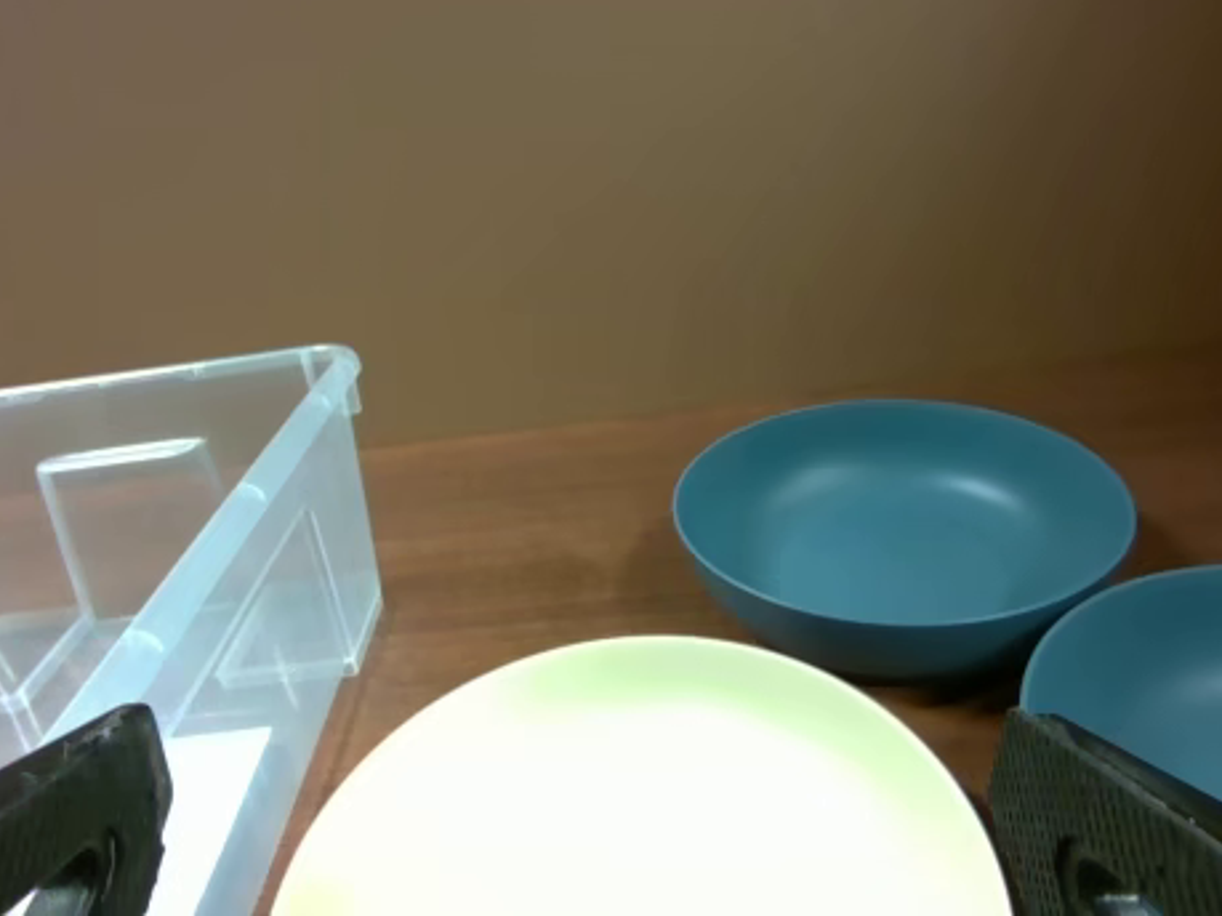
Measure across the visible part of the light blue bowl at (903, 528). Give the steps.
Actual size ≈ 18.2 cm
Opposite edges: (682, 540), (1132, 540)
Size in pixels = 1132 - 682 = 450 px
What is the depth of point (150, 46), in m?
0.522
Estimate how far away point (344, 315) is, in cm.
60.0
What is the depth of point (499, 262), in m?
0.586
